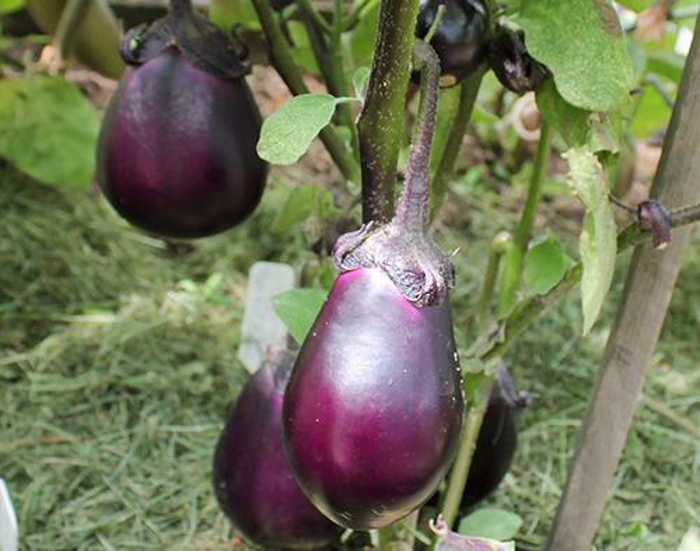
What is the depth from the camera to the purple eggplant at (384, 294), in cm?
47.1
